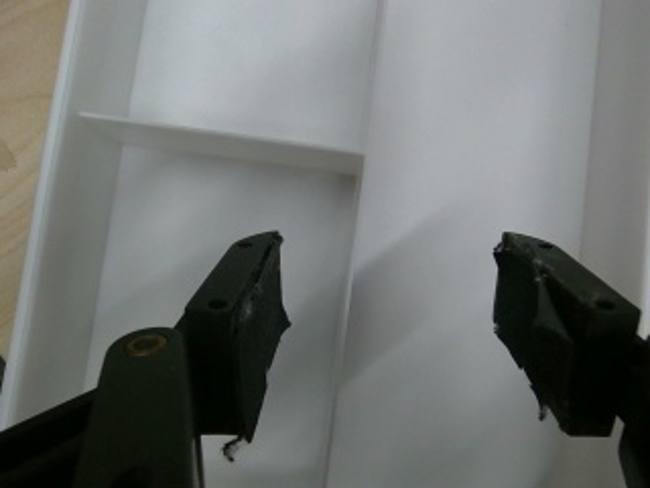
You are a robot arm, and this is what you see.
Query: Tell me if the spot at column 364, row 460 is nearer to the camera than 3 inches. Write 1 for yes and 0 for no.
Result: 0
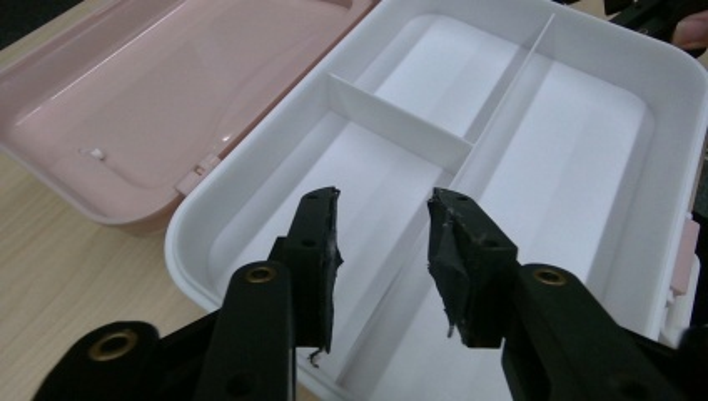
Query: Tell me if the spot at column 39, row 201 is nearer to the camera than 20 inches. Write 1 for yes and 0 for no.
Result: 1
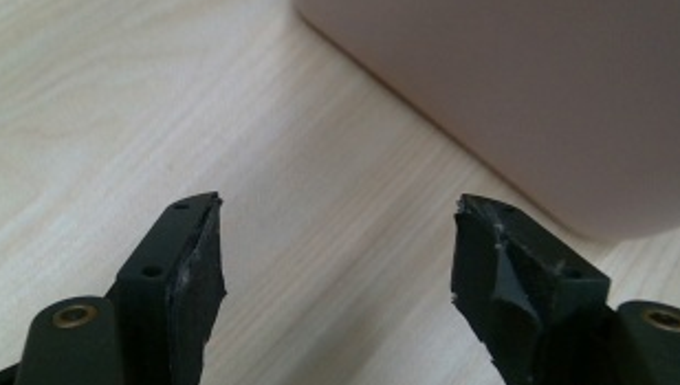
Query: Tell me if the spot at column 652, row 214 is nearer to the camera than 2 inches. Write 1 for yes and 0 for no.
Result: 0
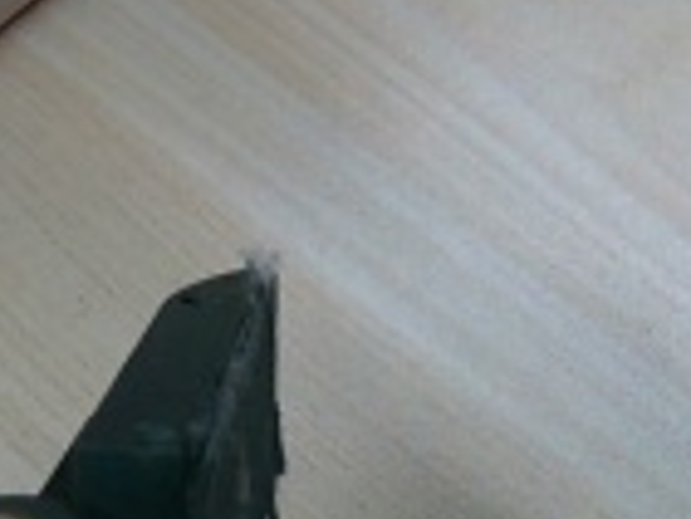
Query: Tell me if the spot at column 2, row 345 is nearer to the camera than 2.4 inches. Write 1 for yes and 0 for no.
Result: 0
